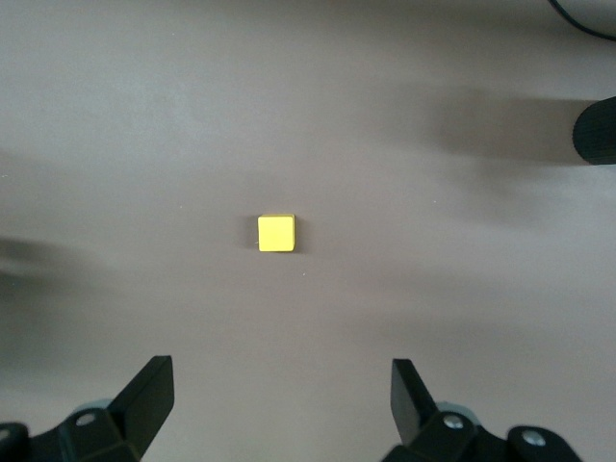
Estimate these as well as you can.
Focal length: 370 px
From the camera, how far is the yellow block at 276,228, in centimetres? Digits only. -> 53.3
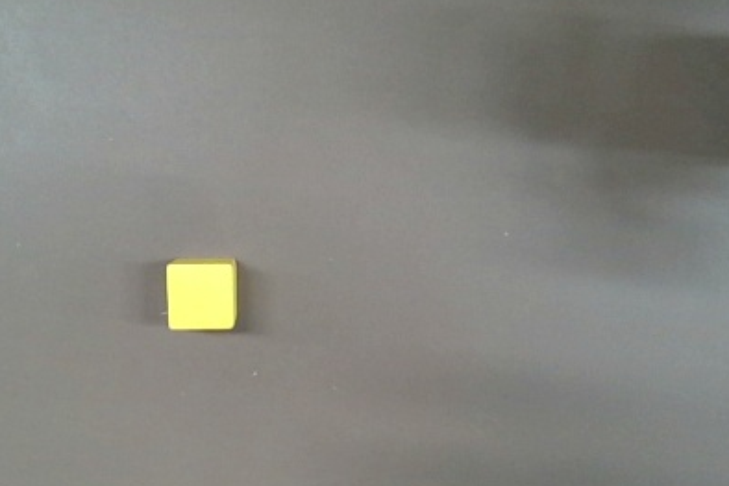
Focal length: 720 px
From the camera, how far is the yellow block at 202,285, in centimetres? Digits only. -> 53.3
